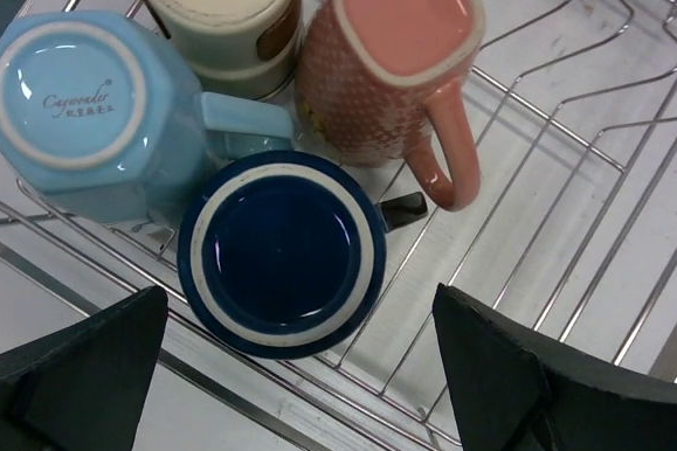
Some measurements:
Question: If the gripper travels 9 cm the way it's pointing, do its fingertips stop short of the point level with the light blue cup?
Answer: No

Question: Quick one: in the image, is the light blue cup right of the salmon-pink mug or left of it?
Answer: Left

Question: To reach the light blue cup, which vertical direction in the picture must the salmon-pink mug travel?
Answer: Down

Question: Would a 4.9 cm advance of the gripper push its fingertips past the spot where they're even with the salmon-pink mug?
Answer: No

